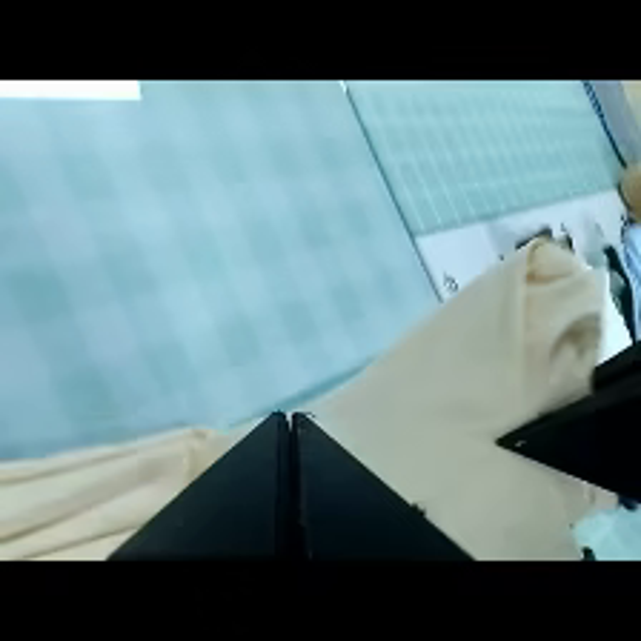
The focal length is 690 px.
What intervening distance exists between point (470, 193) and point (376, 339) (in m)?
0.375

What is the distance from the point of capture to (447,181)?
0.954m

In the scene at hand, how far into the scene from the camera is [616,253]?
128.3 centimetres

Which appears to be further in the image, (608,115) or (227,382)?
(608,115)

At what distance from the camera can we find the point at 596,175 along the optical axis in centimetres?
137.1

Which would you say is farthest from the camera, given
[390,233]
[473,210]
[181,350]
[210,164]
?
[473,210]

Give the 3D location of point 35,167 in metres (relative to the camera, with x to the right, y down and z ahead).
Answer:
(-0.197, -0.124, 0.516)

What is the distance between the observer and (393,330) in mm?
747

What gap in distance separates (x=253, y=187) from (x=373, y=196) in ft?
0.636

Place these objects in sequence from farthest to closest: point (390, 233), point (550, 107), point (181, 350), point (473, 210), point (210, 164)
point (550, 107) → point (473, 210) → point (390, 233) → point (210, 164) → point (181, 350)

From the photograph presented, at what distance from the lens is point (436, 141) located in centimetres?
97.4

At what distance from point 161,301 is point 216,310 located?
54 millimetres

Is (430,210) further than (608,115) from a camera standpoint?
No

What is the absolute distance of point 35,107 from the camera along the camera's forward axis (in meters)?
0.532

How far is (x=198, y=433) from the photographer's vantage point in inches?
21.21

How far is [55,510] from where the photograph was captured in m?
0.437

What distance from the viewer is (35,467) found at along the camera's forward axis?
0.444 metres

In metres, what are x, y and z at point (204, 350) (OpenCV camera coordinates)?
(-0.078, 0.016, 0.572)

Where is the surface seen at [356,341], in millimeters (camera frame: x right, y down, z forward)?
(59, 10, 702)

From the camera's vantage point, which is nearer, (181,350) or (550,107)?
(181,350)

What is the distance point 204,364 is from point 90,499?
15.2 centimetres

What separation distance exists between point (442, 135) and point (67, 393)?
710 mm

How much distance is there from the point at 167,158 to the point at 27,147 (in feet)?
0.421
